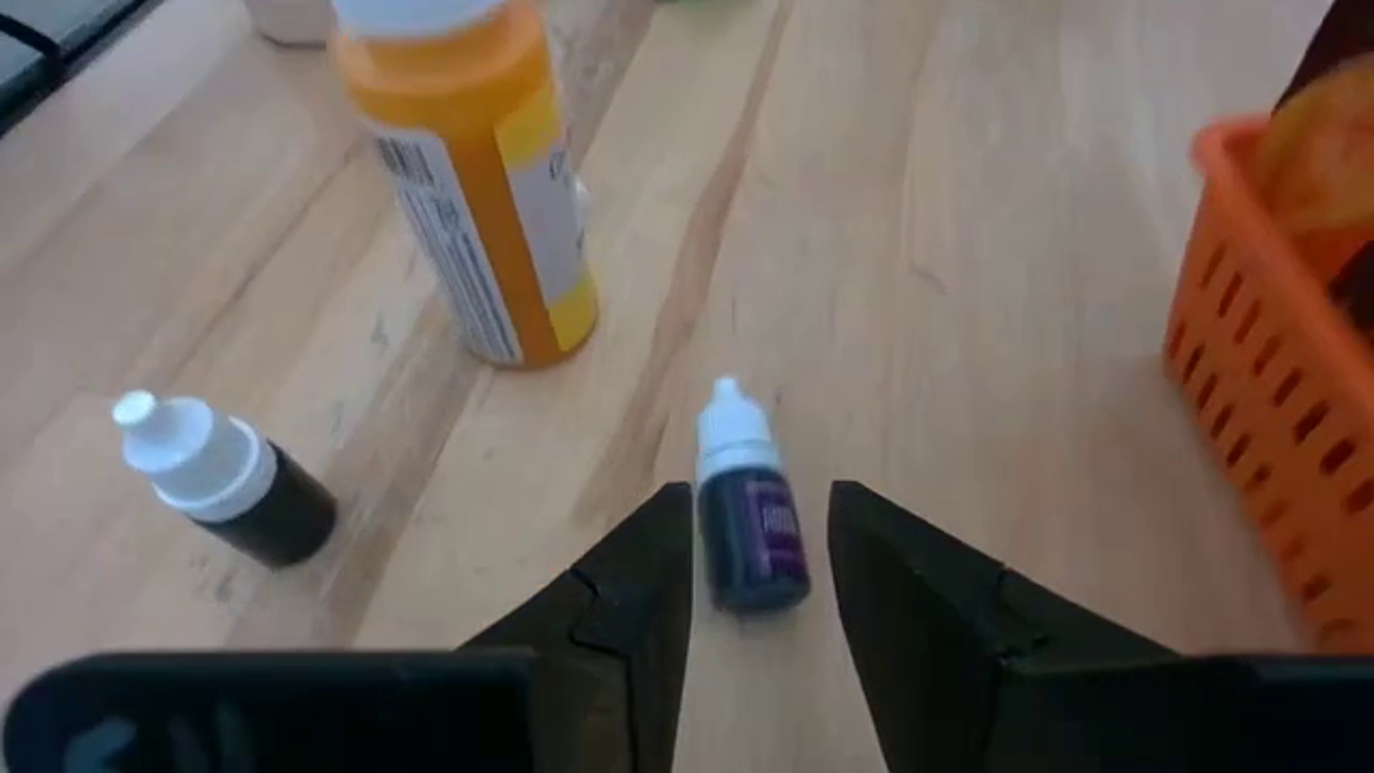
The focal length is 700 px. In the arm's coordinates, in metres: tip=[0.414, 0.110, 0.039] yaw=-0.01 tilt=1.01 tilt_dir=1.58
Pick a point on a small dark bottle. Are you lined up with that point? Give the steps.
Small dark bottle: pixel (750, 516)
Where the gripper would land, going straight down: (753, 568)
Offset right in the picture ~ 0.000 m
Offset up in the picture ~ 0.009 m
Picture right, in the arm's axes = (cos(yaw), sin(yaw)) = (cos(-0.01), sin(-0.01)) = (1.000, -0.010)
Picture up, in the arm's axes = (-sin(yaw), cos(yaw)) = (0.010, 1.000)
Move = offset right * picture right + offset up * picture up = 0.000 * (1.000, -0.010) + 0.009 * (0.010, 1.000) = (0.000, 0.009) m
Target = tip + move = (0.414, 0.110) + (0.000, 0.009) = (0.414, 0.119) m
Distance to move = sqrt(0.000**2 + 0.009**2) = 0.009 m
Lined up (within 0.02 m)? 0.009 < 0.02, so yes
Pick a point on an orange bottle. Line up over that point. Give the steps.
Orange bottle: pixel (475, 183)
Where the gripper would land, going straight down: (753, 568)
Offset right in the picture ~ -0.048 m
Offset up in the picture ~ 0.052 m
Picture right, in the arm's axes = (cos(yaw), sin(yaw)) = (cos(-0.01), sin(-0.01)) = (1.000, -0.010)
Picture up, in the arm's axes = (-sin(yaw), cos(yaw)) = (0.010, 1.000)
Move = offset right * picture right + offset up * picture up = -0.048 * (1.000, -0.010) + 0.052 * (0.010, 1.000) = (-0.047, 0.052) m
Target = tip + move = (0.414, 0.110) + (-0.047, 0.052) = (0.367, 0.162) m
Distance to move = sqrt((-0.047)**2 + 0.052**2) = 0.070 m
Lined up already (within 0.02 m)? 0.070 >= 0.02, so no
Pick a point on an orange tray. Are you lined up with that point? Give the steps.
Orange tray: pixel (1289, 342)
Where the gripper would land, going straight down: (753, 568)
Offset right in the picture ~ 0.091 m
Offset up in the picture ~ 0.026 m
Picture right, in the arm's axes = (cos(yaw), sin(yaw)) = (cos(-0.01), sin(-0.01)) = (1.000, -0.010)
Picture up, in the arm's axes = (-sin(yaw), cos(yaw)) = (0.010, 1.000)
Move = offset right * picture right + offset up * picture up = 0.091 * (1.000, -0.010) + 0.026 * (0.010, 1.000) = (0.091, 0.025) m
Target = tip + move = (0.414, 0.110) + (0.091, 0.025) = (0.505, 0.135) m
Distance to move = sqrt(0.091**2 + 0.025**2) = 0.094 m
Lined up (within 0.02 m)? 0.094 >= 0.02, so no
